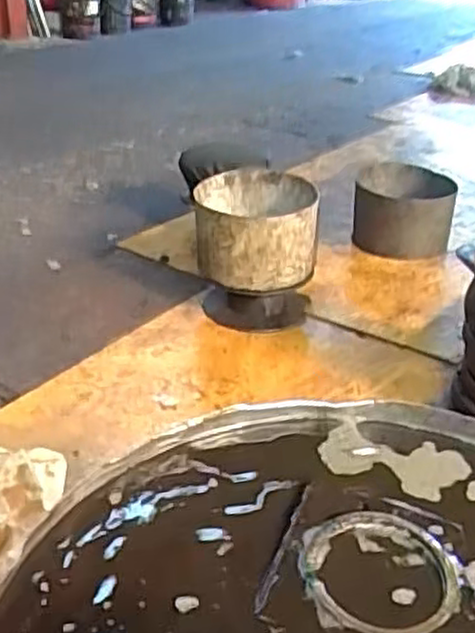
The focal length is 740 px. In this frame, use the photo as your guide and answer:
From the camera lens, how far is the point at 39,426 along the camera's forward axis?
1.383 m

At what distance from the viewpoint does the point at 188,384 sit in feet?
5.170

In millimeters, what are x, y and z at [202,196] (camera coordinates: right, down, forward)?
(-83, -283, 1751)

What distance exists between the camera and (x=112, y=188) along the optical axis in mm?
2431

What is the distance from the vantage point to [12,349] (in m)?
1.593

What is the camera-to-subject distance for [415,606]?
576 mm

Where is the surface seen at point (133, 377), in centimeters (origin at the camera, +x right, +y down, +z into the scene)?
(-21.5, 12.6, 153.3)

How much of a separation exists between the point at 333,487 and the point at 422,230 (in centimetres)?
144.4

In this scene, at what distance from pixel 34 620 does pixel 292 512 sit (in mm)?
232

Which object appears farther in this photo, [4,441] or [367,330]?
[367,330]

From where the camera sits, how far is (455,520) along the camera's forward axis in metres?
0.662

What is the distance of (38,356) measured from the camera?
61.60 inches

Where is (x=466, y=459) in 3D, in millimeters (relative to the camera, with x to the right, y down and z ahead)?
(223, 139, 727)

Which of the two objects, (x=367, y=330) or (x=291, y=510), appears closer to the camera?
(x=291, y=510)

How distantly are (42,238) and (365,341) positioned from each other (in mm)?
959

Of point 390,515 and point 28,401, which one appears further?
point 28,401

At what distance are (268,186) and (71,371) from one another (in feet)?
2.196

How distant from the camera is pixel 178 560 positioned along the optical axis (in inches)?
23.74

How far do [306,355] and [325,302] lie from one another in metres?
0.218

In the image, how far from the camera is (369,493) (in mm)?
679

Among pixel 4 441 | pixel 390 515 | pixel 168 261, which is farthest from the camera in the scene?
pixel 168 261

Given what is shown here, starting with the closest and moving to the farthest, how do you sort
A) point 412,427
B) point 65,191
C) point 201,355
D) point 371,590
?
point 371,590, point 412,427, point 201,355, point 65,191

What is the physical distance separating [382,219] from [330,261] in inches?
8.28
